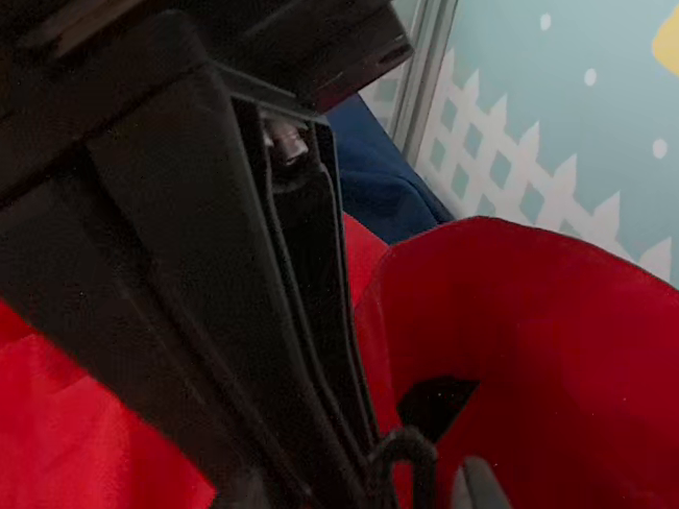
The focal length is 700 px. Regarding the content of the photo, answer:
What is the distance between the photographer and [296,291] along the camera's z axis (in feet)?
0.39

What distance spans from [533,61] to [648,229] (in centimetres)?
20.2

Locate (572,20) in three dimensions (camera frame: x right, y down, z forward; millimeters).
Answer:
(214, -201, 609)

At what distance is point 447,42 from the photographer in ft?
2.62

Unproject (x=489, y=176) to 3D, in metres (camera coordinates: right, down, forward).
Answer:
(0.161, -0.082, 0.740)

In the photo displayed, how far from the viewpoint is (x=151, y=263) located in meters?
0.11

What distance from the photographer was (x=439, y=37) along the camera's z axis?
0.80 metres

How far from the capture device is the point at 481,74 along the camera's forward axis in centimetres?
74.3

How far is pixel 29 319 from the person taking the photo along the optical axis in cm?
11.2

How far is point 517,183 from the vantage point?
0.70 meters

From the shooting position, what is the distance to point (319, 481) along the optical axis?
0.12 m

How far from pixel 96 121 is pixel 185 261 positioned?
24 millimetres

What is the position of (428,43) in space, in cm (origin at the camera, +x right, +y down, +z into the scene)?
(10.7, -23.8, 80.5)

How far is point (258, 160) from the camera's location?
0.378ft
